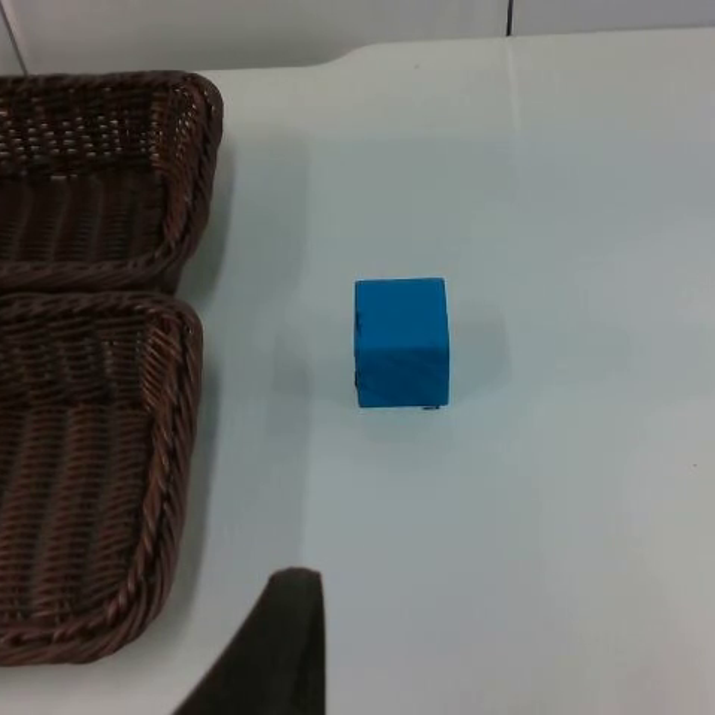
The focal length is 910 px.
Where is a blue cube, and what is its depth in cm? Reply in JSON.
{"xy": [402, 342], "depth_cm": 45.2}
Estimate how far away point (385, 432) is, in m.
0.476
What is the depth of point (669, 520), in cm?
43.2
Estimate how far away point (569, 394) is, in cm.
48.4
